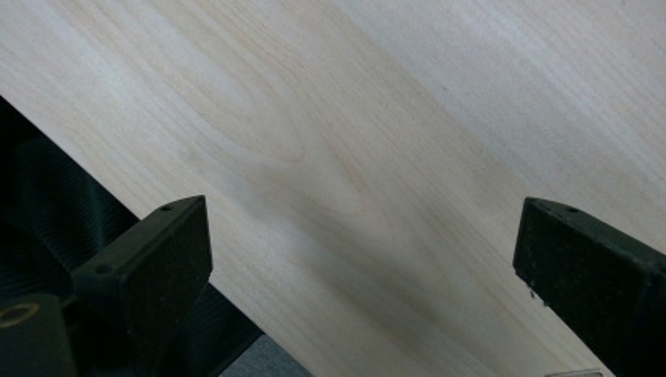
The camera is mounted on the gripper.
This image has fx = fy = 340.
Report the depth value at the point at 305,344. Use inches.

5.3

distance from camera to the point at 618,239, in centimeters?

6.7

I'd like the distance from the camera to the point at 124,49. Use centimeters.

12.5

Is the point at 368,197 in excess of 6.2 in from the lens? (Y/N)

N

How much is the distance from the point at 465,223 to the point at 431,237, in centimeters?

1.3

